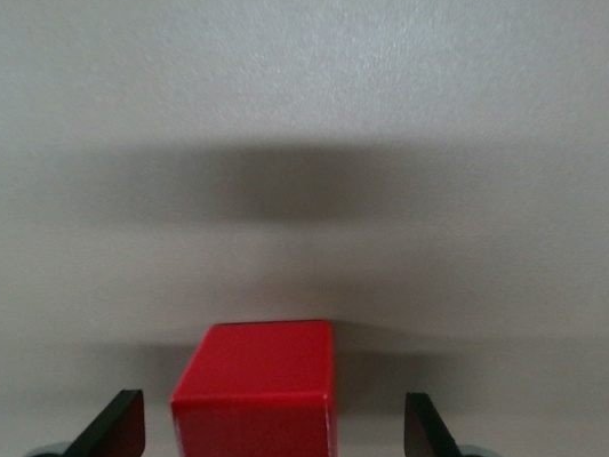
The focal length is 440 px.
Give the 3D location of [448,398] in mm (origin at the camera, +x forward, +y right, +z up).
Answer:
(177, 58, -69)

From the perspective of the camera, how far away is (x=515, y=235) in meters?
0.16

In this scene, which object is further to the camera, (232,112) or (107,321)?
(107,321)

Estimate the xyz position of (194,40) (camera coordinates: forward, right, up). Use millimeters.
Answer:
(149, -37, 63)

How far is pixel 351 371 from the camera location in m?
0.18

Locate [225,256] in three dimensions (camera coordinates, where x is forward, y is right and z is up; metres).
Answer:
(0.167, -0.030, -0.011)

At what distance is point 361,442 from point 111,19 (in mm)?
187

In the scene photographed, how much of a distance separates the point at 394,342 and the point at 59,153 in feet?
0.47

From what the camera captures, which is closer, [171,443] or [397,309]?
[397,309]

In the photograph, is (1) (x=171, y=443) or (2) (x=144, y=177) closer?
(2) (x=144, y=177)

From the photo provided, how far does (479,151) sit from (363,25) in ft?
0.19

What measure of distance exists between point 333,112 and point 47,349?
0.15 meters

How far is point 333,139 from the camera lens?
155mm

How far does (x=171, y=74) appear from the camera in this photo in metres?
0.15

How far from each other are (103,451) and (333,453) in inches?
2.61

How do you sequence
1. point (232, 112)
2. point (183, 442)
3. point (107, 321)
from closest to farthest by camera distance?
point (183, 442) → point (232, 112) → point (107, 321)

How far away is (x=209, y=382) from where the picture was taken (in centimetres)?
13.8

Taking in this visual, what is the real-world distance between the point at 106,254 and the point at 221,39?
0.295ft

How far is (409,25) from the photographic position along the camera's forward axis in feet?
0.47

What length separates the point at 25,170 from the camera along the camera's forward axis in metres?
0.16

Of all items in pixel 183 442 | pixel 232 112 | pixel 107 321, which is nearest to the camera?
pixel 183 442

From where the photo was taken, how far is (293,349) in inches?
6.05

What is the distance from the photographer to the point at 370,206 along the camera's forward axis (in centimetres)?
16.0
